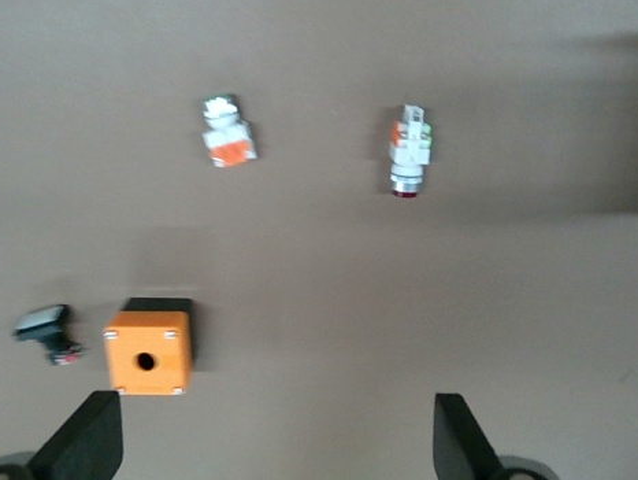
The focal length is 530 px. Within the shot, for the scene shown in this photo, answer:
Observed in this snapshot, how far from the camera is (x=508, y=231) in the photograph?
1.792 ft

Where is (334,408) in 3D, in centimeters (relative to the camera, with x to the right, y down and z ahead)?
(1.8, 19.3, 61.9)

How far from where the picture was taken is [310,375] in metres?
0.603

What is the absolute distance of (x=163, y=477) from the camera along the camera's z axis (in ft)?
2.140

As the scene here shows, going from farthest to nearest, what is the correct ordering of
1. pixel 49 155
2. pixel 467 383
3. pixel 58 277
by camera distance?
pixel 467 383 → pixel 58 277 → pixel 49 155

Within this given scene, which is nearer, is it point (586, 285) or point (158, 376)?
point (158, 376)

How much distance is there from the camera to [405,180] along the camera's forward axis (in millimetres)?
492

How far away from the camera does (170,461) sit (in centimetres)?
64.3

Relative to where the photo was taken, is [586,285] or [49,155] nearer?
[49,155]

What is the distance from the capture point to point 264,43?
47.8 cm

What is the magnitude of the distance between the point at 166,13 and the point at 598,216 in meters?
0.465

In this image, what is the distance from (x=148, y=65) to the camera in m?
0.483

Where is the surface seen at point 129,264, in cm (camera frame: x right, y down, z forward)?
(-19.9, 2.5, 55.3)

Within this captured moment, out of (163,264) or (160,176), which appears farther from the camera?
(163,264)

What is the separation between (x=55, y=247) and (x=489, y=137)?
0.452 metres

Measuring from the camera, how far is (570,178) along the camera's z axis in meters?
0.528

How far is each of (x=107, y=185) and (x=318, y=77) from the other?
0.766 feet

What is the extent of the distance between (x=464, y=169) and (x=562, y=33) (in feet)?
0.489

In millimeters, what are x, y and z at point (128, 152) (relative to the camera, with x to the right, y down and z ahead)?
(-186, -85, 511)

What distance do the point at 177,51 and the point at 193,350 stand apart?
31.5 centimetres

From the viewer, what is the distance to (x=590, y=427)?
0.633m

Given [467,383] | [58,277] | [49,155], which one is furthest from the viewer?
[467,383]

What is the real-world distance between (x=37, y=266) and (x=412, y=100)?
0.419 m
